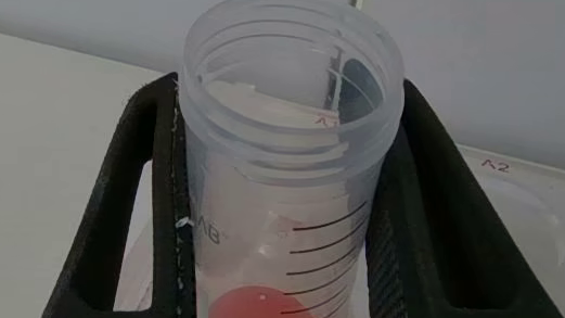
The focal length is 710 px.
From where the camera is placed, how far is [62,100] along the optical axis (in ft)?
0.908

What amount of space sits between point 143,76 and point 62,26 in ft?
0.149

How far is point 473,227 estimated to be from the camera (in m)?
0.096

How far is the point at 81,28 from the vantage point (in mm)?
301

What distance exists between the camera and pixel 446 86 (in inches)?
10.76

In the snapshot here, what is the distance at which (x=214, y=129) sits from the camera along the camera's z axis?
99 millimetres

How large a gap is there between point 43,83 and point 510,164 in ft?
0.612

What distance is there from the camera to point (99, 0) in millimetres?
289

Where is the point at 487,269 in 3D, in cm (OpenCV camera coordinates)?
(2.5, 1.4, 9.1)

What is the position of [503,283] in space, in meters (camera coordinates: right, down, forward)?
(0.026, 0.015, 0.088)

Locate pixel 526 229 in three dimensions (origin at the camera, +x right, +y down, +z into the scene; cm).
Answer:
(8.0, 2.3, 24.5)

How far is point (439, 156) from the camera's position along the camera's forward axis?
0.350 feet

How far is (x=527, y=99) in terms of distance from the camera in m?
0.268

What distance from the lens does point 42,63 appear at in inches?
11.62
